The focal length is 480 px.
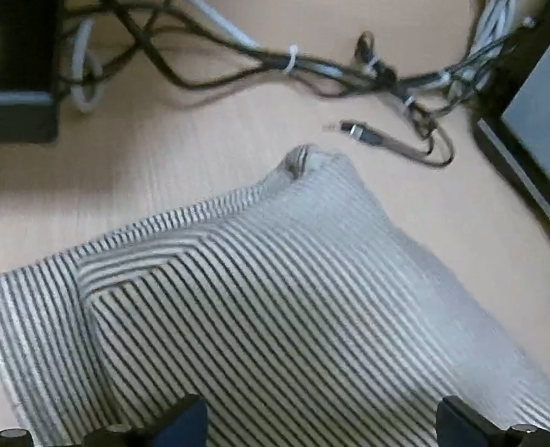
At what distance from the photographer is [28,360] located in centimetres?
17.3

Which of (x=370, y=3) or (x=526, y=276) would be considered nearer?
(x=526, y=276)

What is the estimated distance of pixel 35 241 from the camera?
0.23 m

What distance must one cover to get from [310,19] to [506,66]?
186 millimetres

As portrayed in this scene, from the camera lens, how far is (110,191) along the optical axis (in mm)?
261

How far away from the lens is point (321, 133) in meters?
0.36

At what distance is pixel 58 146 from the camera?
274mm

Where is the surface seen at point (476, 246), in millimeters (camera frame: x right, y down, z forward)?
(144, 14, 326)

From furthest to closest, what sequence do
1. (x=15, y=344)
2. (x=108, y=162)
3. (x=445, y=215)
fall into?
(x=445, y=215) → (x=108, y=162) → (x=15, y=344)

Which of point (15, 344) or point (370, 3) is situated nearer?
point (15, 344)

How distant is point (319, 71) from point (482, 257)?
200 millimetres

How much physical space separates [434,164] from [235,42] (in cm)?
18.4

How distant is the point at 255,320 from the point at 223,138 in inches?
7.21

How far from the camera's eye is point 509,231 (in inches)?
13.87

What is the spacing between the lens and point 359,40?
0.41 metres

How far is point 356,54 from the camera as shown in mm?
416

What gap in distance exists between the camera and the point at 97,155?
10.96 inches

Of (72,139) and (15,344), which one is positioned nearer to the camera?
(15,344)

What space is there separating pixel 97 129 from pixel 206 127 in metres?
0.07

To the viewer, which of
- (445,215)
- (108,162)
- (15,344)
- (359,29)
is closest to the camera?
(15,344)

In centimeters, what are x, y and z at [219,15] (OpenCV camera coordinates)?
(-4.2, -15.3, 33.1)

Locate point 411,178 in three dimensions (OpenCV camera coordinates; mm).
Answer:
(102, -36, 355)
